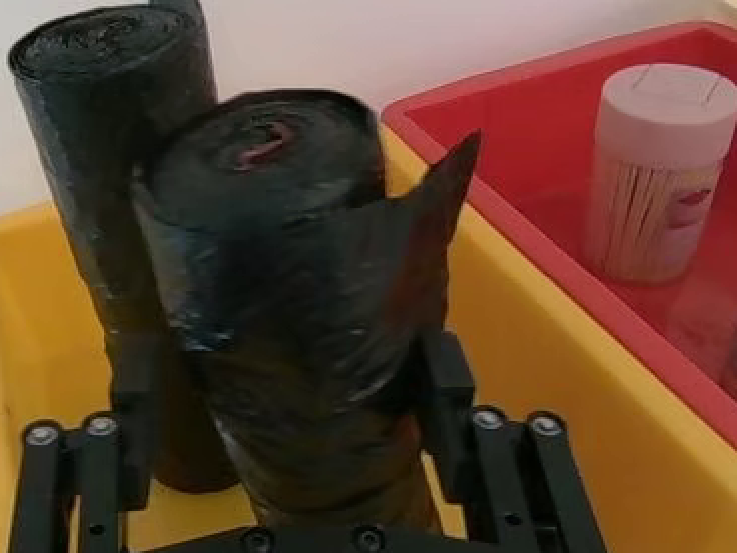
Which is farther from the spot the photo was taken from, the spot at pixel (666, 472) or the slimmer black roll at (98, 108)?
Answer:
The spot at pixel (666, 472) is the more distant one.
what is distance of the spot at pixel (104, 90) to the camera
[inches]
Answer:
Somewhere near 7.1 inches.
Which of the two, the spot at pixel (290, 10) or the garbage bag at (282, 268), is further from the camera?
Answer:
the spot at pixel (290, 10)
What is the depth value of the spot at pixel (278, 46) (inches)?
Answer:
About 15.0 inches.
